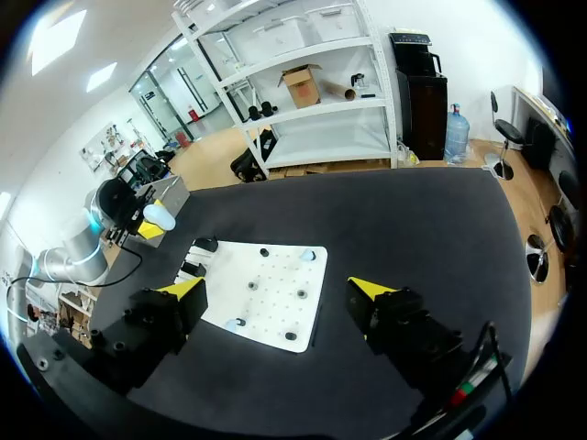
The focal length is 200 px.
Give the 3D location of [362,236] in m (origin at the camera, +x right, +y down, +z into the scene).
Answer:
(0.124, 0.034, 0.281)

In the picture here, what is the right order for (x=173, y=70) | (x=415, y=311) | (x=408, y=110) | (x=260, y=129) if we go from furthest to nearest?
1. (x=173, y=70)
2. (x=260, y=129)
3. (x=408, y=110)
4. (x=415, y=311)

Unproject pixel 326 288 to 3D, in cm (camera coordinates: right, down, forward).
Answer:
(6.1, 10.4, 25.1)

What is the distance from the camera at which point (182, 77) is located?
8.968ft

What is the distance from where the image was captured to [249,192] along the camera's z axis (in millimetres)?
464

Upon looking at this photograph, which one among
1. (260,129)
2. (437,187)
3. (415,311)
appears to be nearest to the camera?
(415,311)

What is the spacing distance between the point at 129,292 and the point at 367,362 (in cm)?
58.3

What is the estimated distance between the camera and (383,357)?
15.9cm

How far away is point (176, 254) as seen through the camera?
1.373ft

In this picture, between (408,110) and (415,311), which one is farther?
(408,110)

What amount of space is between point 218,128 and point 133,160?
1.922 meters

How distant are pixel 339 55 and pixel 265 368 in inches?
70.58

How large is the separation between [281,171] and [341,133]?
66.2 centimetres

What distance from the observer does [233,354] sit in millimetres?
224

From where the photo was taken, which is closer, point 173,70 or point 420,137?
point 420,137

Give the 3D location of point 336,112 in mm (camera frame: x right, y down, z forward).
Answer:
(496, -937, 1567)

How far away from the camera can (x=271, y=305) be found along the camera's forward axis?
0.257 metres

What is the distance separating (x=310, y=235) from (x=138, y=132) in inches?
187.53

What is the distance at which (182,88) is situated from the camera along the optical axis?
2.953m

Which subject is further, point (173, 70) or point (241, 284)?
point (173, 70)

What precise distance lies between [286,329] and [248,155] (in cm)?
183.6

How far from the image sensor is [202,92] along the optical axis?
3.018 meters

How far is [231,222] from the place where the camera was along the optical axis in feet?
1.367
